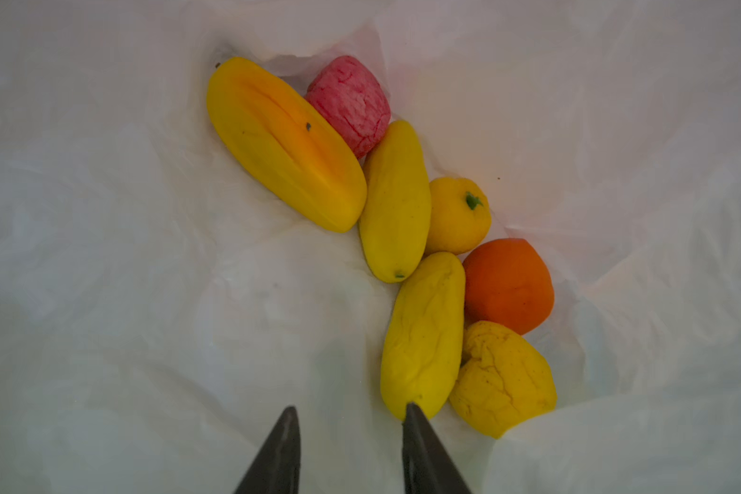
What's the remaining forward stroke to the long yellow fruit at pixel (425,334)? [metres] Roughly 0.088 metres
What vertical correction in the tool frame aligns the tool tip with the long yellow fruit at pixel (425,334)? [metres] Down 0.049 metres
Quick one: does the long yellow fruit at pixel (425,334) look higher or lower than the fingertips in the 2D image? Higher
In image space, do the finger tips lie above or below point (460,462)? Above
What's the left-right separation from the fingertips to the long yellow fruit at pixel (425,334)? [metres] Right 0.044 metres
